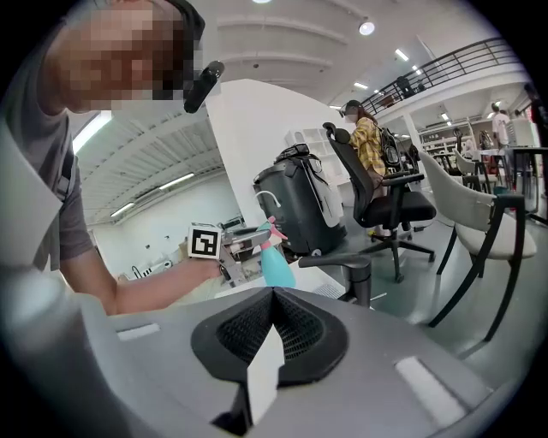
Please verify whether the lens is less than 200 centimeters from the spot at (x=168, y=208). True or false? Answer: false
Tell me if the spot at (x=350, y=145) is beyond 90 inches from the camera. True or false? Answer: false
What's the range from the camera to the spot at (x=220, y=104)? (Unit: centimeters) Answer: I'd say 129.9 centimeters.
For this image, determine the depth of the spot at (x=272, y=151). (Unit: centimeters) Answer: 240.0 centimeters or so.
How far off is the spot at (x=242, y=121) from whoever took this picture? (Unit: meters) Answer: 2.129 meters, roughly.
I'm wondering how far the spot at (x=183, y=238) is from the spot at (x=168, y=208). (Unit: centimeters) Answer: roughly 129.5 centimeters
